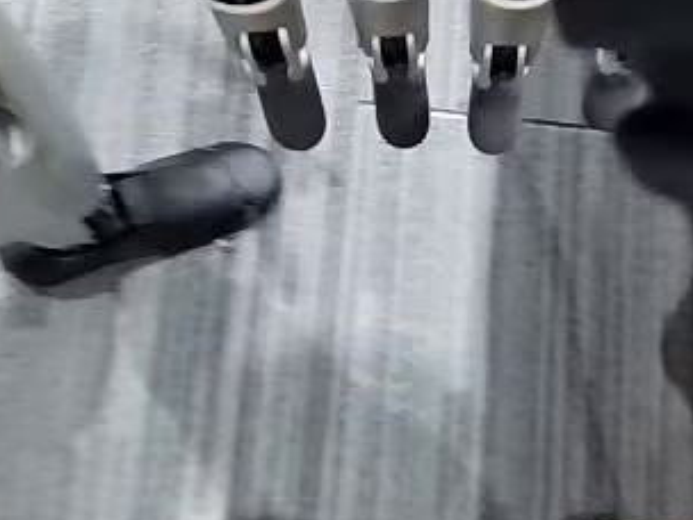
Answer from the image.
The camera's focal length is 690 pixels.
Going straight from the surface at x=495, y=192 to the surface at x=557, y=10 covers 47.5cm.
The surface at x=44, y=368 lies at roughly 53.8cm from the camera.
The surface at x=447, y=452 lies at roughly 53.5cm from the camera.
Ranking the surface at x=557, y=10 and the surface at x=183, y=468 by depth, the farther comes out as the surface at x=183, y=468.
Along the camera's viewing axis, the surface at x=495, y=192 is 53.7cm out.
